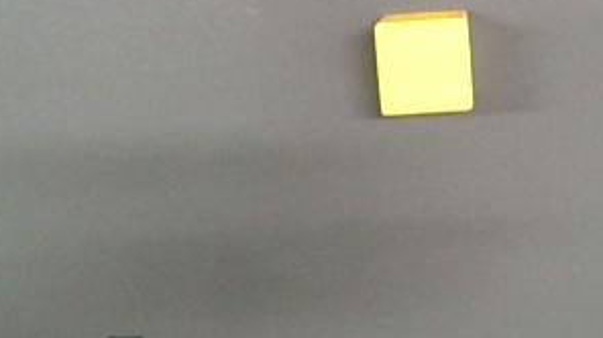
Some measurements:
(1) How wide is the block at <422, 62> where the fingers would close on it?
Solution: 52mm.
(2) the depth at the block at <422, 62>?
Solution: 416mm.
